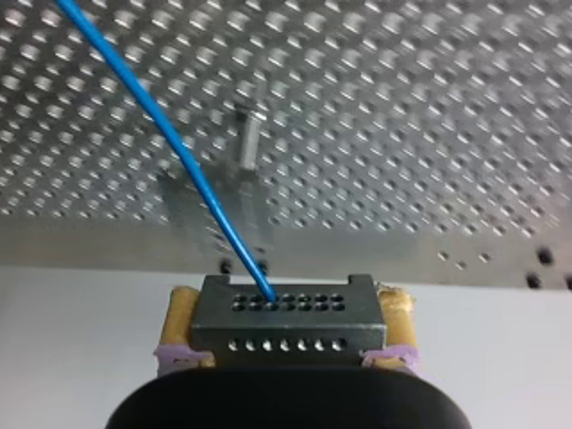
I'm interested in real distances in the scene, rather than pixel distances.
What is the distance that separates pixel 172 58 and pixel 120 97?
0.047m

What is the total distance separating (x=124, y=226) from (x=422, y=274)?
24.1 centimetres

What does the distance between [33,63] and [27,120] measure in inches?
1.81

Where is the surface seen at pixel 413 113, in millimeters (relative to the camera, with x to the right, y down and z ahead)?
(78, -61, 329)

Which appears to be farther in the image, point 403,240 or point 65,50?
point 403,240

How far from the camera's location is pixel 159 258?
1.434 ft

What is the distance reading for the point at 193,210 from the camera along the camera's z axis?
395mm

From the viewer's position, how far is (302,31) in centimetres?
29.7

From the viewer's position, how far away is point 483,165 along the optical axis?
1.159ft

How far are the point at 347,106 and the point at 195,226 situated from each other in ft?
0.495

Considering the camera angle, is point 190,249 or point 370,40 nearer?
point 370,40

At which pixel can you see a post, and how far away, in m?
[249,138], 0.333 m

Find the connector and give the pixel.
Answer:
(286, 326)

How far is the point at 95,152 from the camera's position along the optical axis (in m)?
0.367

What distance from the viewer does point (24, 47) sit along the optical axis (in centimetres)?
31.4

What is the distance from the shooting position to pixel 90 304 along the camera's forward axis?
2.069ft

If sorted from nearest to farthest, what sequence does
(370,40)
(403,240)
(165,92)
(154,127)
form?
1. (370,40)
2. (165,92)
3. (154,127)
4. (403,240)

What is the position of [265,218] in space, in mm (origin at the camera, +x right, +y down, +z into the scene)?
(-15, 3, 392)

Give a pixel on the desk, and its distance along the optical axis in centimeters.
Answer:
(438, 108), 32.6 centimeters

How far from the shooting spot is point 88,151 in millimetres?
370
